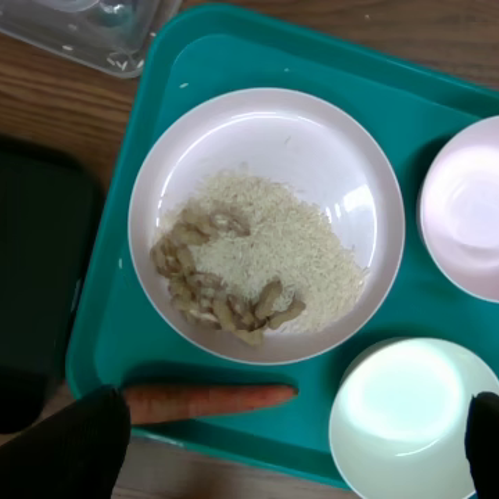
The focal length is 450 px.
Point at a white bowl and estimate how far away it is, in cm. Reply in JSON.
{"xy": [275, 132], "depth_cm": 31.3}
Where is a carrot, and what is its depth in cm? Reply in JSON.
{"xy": [161, 402], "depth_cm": 30.1}
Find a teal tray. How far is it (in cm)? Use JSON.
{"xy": [225, 49], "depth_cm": 31.2}
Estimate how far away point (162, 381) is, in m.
0.324
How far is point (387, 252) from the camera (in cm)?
31.6
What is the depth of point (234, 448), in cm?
32.3
